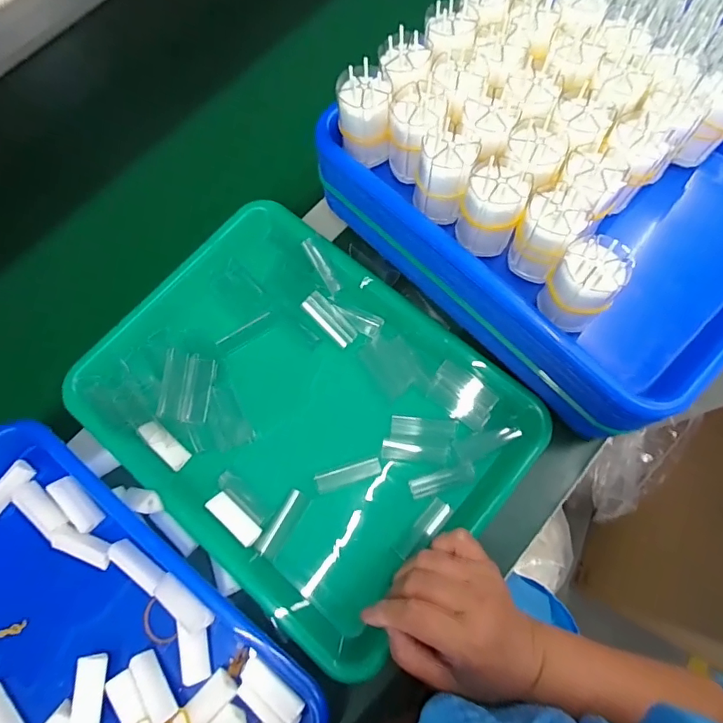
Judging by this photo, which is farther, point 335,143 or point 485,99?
point 335,143

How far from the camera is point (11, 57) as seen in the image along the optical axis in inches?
23.06

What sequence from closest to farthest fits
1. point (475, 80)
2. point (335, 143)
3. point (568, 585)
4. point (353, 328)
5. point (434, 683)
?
point (434, 683)
point (475, 80)
point (335, 143)
point (353, 328)
point (568, 585)

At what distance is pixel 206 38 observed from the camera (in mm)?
1249

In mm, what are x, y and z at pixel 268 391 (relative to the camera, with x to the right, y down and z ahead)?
(-80, 26, 415)

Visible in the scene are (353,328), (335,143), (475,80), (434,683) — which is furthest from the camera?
(353,328)

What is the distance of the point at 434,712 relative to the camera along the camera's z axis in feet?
0.892

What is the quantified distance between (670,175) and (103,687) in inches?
22.63

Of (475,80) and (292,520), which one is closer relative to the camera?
(475,80)

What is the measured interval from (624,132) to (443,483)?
0.279 metres

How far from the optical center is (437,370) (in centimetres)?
40.0

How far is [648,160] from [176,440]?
1.315ft

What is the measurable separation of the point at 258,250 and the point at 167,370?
134mm

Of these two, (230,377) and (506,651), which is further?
(230,377)

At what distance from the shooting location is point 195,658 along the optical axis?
0.337m

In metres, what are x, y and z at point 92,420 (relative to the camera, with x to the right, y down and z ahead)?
(-0.214, 0.047, 0.382)

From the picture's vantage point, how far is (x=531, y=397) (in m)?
0.383

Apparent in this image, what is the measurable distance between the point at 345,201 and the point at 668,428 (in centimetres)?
67.1

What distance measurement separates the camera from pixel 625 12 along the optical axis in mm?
349

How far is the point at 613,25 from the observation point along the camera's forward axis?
349 millimetres

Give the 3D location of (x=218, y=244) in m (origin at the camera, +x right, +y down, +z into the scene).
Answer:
(-0.129, -0.106, 0.435)

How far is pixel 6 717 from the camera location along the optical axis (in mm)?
340

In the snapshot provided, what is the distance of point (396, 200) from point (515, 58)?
0.419ft
